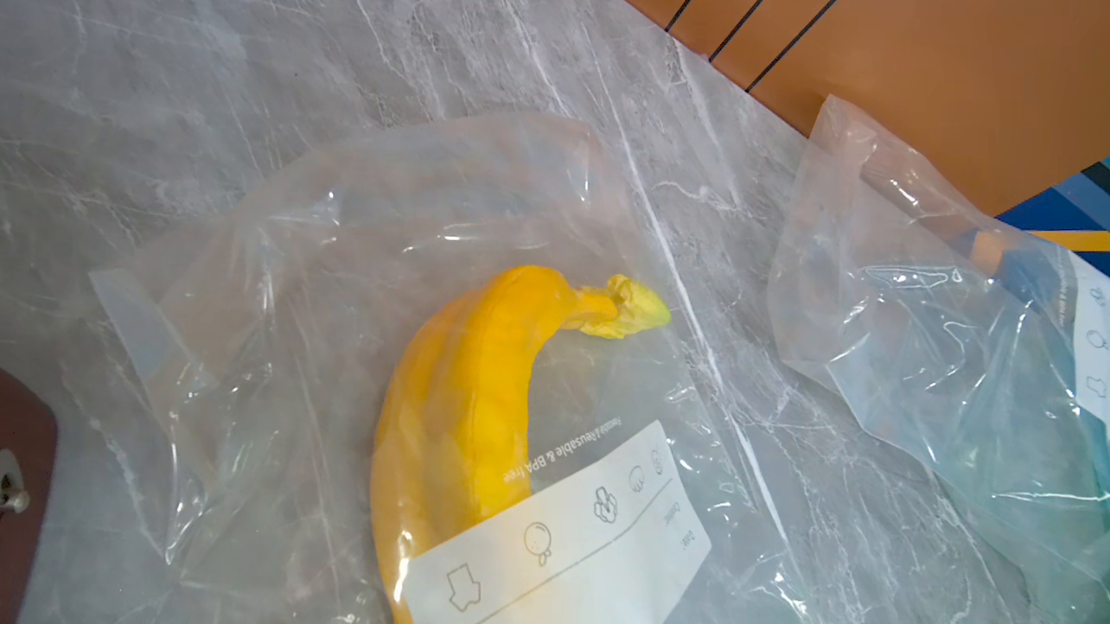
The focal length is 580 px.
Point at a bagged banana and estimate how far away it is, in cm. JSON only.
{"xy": [477, 550], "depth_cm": 16.2}
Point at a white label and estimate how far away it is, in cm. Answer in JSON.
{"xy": [552, 589], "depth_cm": 16.9}
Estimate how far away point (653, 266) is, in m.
0.318
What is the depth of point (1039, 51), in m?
0.346
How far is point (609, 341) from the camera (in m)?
0.292
